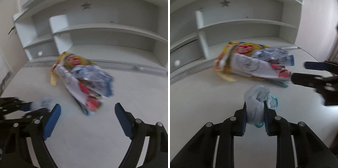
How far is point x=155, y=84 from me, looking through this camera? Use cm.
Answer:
about 18.6cm
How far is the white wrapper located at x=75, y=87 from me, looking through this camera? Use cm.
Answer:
about 18.4cm
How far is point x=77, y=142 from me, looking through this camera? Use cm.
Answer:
about 13.1cm
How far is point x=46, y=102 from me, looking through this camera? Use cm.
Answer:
about 15.4cm
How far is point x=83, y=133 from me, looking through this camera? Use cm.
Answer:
about 14.3cm
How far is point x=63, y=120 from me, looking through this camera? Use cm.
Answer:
about 16.7cm
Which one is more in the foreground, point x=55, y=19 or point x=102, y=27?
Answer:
point x=102, y=27
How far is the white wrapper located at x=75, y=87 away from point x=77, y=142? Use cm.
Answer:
about 12.0cm
